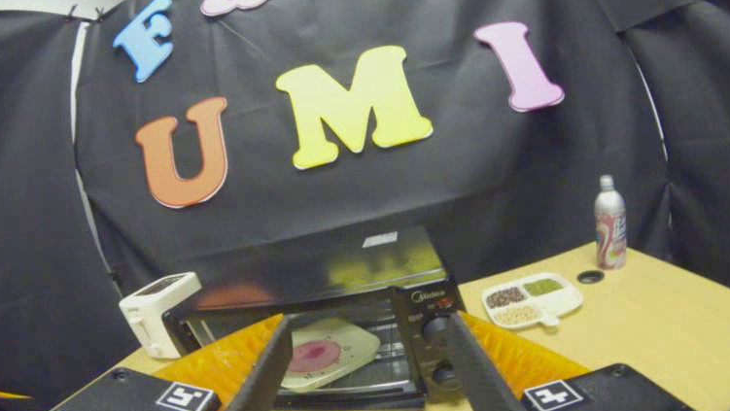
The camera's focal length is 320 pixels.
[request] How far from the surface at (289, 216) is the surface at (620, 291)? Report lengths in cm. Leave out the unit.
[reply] 74.5
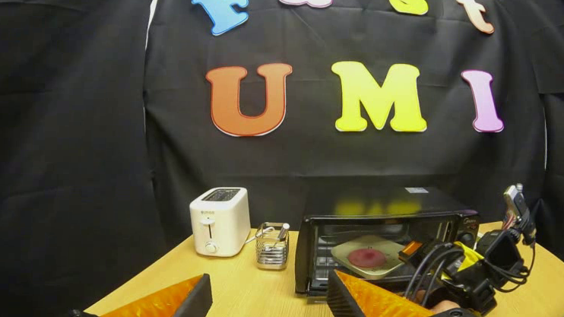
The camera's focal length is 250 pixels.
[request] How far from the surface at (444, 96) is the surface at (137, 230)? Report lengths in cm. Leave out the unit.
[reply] 126.6
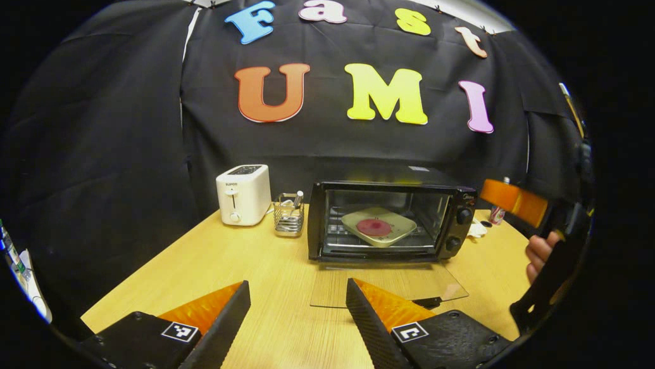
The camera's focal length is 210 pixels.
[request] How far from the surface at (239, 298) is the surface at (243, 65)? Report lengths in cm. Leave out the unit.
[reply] 88.2
